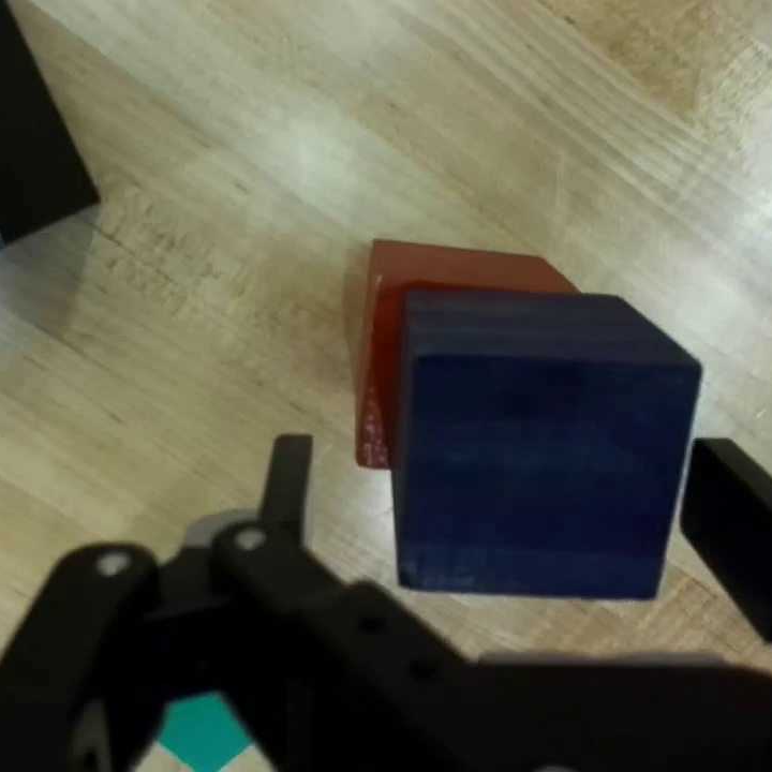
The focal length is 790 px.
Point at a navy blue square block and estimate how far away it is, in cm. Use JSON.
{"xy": [551, 387], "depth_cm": 13.7}
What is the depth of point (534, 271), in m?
0.206
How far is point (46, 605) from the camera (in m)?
0.100
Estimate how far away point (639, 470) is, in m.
0.141
